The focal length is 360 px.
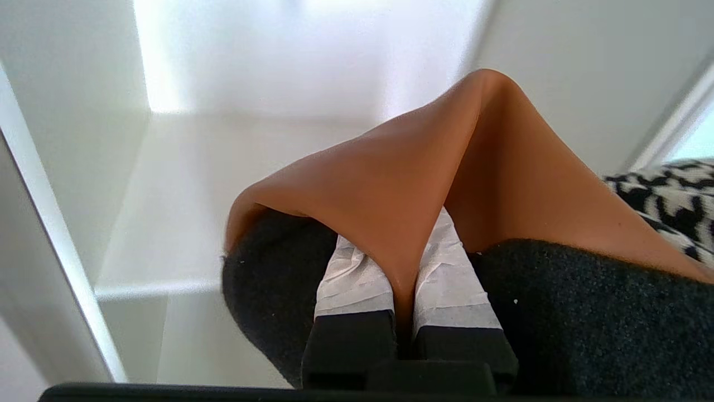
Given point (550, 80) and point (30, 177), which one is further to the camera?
point (550, 80)

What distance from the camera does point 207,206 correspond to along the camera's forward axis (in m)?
0.64

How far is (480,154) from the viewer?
14.6 cm

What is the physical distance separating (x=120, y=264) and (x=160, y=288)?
0.223 feet

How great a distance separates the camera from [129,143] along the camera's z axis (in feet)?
1.83

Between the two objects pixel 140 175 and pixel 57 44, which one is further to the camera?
pixel 140 175

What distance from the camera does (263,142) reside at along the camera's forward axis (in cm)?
81.2

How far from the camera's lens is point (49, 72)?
33.3cm

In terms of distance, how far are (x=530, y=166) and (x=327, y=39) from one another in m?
0.73

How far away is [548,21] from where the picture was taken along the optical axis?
28.49 inches

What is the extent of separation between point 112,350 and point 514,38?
3.117 feet

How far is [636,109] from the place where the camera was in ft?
1.81

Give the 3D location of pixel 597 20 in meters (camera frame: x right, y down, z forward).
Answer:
(0.415, -0.319, 0.621)

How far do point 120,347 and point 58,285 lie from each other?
0.651 ft

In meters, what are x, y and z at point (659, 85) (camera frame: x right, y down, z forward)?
(0.438, -0.174, 0.521)

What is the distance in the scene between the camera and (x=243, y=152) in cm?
77.6

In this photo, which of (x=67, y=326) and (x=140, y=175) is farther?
(x=140, y=175)

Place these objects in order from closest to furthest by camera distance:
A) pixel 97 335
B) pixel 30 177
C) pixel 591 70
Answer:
pixel 30 177
pixel 97 335
pixel 591 70

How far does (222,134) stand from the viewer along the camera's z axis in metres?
0.80

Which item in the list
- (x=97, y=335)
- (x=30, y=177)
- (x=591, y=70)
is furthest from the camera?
(x=591, y=70)

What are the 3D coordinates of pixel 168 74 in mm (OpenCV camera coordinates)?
(-374, -262, 723)

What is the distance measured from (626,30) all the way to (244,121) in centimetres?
72.7

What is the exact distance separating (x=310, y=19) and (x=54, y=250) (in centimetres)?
60.0
